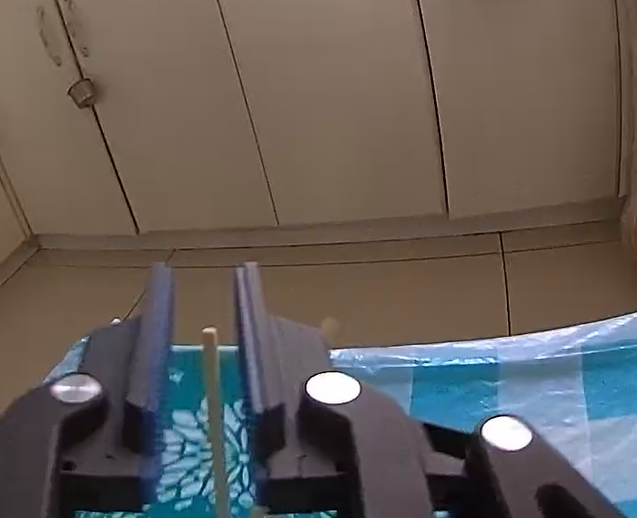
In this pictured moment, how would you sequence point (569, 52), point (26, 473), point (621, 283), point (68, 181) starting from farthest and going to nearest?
point (68, 181), point (621, 283), point (569, 52), point (26, 473)

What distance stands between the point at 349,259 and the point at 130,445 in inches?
44.73

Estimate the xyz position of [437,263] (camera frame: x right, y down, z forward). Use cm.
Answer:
(24.4, 1.5, 113.8)

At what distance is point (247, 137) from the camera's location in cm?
112.2

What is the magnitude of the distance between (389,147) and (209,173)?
39.7 cm

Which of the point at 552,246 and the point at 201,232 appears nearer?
the point at 552,246

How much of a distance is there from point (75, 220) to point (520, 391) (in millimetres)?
1296

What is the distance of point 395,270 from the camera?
115.1 centimetres

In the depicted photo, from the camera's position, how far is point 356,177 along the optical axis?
1129 mm

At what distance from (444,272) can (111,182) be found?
78.8 cm

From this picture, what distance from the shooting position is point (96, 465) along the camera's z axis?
74mm

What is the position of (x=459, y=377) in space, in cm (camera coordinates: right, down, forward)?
(9.2, 7.8, 35.2)

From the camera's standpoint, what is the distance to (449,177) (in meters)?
1.085

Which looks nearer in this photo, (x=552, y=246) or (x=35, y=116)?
(x=552, y=246)

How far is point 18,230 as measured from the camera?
1.386m

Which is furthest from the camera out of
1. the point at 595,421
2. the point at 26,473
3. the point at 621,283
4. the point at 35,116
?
the point at 35,116

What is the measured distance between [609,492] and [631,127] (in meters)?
0.860

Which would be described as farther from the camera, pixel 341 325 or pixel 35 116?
pixel 35 116

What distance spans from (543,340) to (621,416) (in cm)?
8.1

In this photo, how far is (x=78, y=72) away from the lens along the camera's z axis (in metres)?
1.091

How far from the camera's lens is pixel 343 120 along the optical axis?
105.7 centimetres

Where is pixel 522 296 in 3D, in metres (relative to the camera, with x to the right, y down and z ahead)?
(0.386, 0.082, 1.008)

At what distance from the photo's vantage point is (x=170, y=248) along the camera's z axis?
135.6cm
